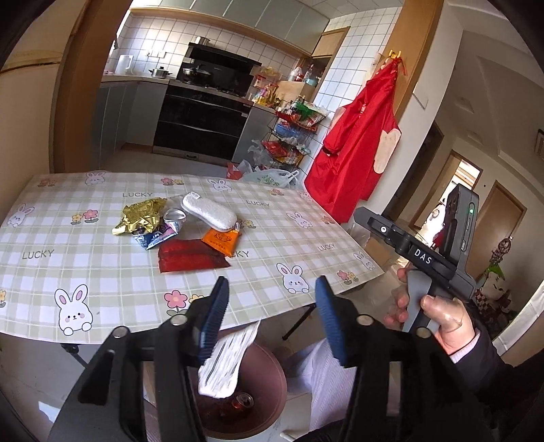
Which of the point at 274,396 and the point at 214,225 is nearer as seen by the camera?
the point at 274,396

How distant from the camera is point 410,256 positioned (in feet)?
0.493

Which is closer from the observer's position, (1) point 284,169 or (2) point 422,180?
(1) point 284,169

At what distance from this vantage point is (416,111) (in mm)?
870

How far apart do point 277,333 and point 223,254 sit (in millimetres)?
614

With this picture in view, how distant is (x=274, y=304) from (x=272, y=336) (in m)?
0.562

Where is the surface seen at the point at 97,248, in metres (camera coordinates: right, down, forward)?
(-0.353, 0.045, 0.315)

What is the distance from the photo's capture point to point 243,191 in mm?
779

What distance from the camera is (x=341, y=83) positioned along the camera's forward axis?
1410 millimetres

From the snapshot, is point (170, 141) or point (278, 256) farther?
point (170, 141)

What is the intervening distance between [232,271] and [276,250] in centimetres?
16.0

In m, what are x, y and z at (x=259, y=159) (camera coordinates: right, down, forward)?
(-0.102, -0.605, 1.832)

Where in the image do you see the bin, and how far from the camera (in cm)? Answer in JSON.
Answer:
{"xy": [272, 371], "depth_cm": 39.5}

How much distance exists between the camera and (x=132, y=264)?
1.096ft

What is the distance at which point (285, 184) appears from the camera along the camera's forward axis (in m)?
1.517

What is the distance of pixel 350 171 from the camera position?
0.982 metres

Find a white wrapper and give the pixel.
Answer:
[226,362]

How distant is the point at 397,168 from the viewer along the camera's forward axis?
1.124 m

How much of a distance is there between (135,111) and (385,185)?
7.413 ft
